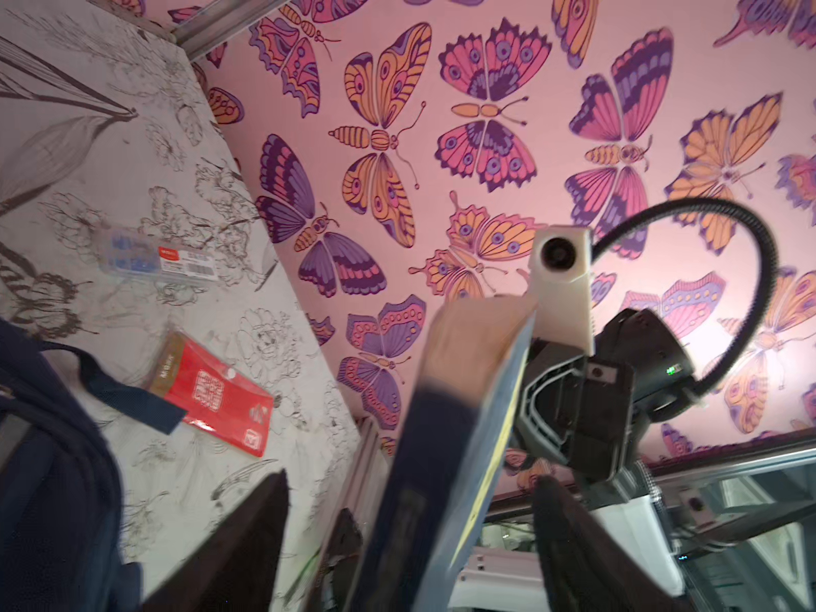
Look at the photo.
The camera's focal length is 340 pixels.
<question>If a point cloud filter discards everything beyond a cutoff distance, which of the book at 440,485 or the red packet at 226,404 could survive while the other is cut?</question>
<answer>the book</answer>
<question>If a robot sorting these two by position mixed up its rule and ordered them right-to-left instead of left-to-right, which comes first, the red packet at 226,404 or the book?</question>
<answer>the book</answer>
<question>If I tell someone to run a cable straight from the camera to one object, which needs less cable, the book or the red packet at 226,404?</question>
<answer>the book</answer>
<question>If a card slides sideways across the lens and the book is still visible after the red packet at 226,404 is hidden, which side did the card come from, right or left?</question>
<answer>left</answer>
<question>To make the centring error on the bag at 28,473 worse, should the camera be rotated right or left?</question>
<answer>right</answer>
